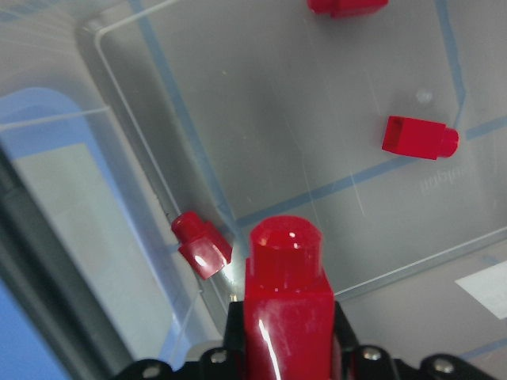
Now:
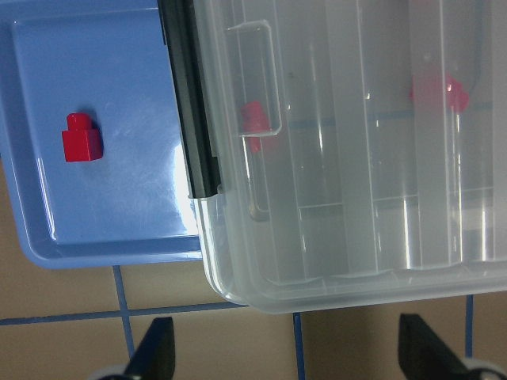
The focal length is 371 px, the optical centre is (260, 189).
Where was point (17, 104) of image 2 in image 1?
out of view
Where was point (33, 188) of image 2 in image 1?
out of view
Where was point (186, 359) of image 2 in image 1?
out of view
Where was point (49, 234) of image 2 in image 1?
out of view
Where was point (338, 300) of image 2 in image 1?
out of view
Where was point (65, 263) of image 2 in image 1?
out of view
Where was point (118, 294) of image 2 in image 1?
out of view
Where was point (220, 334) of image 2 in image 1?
out of view
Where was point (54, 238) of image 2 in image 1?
out of view
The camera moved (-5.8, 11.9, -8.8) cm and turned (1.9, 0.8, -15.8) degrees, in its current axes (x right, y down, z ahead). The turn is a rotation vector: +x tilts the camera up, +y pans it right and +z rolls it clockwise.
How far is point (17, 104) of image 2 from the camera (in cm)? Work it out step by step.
In image 1: out of view, so can't triangulate
Depth by eye ≈ 45.5 cm
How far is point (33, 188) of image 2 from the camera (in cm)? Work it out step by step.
In image 1: out of view, so can't triangulate
Depth by eye ≈ 48.0 cm
